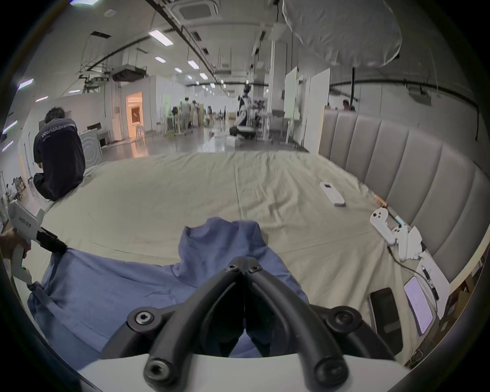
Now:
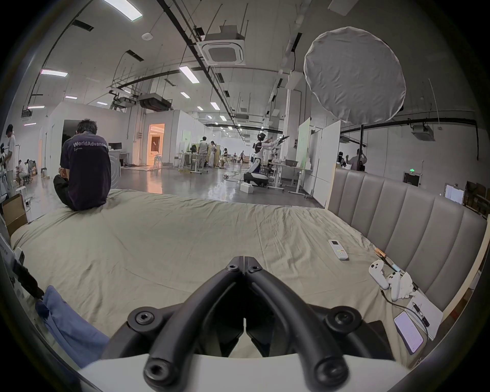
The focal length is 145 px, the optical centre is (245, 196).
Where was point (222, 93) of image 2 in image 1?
[201, 51]
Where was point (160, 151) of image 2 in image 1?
[141, 121]
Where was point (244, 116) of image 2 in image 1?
[227, 72]
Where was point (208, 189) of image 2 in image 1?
[194, 148]
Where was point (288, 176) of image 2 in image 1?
[277, 128]
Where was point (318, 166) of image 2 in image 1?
[307, 115]
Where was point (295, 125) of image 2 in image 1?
[282, 76]
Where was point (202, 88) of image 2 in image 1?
[177, 49]
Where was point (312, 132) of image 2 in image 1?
[300, 82]
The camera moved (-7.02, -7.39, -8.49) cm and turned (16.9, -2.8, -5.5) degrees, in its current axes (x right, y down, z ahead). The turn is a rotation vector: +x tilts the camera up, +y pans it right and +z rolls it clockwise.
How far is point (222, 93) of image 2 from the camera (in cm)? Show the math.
In image 1: (201, 51)
Lens distortion: too large to triangulate
Depth ≈ 618.2 cm
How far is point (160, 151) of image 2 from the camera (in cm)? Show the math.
In image 1: (141, 121)
Lens distortion: too large to triangulate
Depth ≈ 654.9 cm
